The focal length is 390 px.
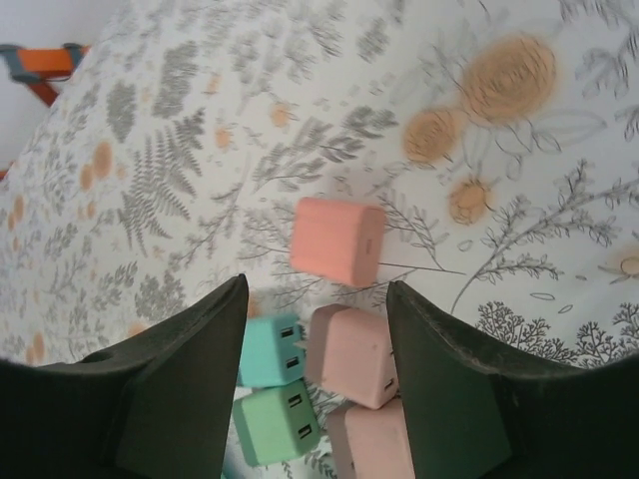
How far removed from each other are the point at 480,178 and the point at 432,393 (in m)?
0.123

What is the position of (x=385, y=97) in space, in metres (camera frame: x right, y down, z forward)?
(0.035, -0.076, 0.211)

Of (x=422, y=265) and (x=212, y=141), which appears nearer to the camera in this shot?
(x=422, y=265)

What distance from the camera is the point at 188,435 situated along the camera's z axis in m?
0.086

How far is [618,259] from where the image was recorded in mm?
151

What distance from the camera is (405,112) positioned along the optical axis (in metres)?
0.204

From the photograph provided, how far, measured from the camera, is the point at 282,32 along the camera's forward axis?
25.6cm

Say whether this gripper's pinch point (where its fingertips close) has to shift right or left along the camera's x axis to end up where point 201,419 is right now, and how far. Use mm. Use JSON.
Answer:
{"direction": "left", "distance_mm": 27}

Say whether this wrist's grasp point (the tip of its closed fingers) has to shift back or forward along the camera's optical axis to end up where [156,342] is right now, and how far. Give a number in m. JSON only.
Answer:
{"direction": "back", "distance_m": 0.065}

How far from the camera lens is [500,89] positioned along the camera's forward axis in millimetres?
177

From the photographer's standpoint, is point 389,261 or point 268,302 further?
point 268,302

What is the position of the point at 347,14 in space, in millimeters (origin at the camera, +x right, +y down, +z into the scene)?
(15, -129, 225)

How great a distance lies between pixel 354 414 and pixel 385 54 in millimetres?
188

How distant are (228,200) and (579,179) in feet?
0.712

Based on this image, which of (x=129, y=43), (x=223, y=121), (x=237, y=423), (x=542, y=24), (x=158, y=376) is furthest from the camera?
(x=129, y=43)

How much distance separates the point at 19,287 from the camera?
566 mm

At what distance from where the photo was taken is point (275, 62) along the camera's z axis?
0.260 m

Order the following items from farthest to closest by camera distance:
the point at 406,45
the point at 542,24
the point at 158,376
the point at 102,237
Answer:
the point at 102,237 → the point at 406,45 → the point at 542,24 → the point at 158,376

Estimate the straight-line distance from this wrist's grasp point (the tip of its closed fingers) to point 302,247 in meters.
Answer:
0.064

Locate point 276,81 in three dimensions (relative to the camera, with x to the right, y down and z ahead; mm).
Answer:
(-30, -104, 259)

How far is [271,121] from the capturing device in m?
0.262

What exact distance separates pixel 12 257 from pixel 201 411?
656mm

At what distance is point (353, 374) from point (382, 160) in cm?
11.2

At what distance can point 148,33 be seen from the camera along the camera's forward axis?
0.353 m

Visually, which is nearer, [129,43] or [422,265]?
[422,265]

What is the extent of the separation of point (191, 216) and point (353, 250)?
0.175 m

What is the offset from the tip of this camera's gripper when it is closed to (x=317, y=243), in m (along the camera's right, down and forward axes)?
(-0.001, -0.016, 0.055)
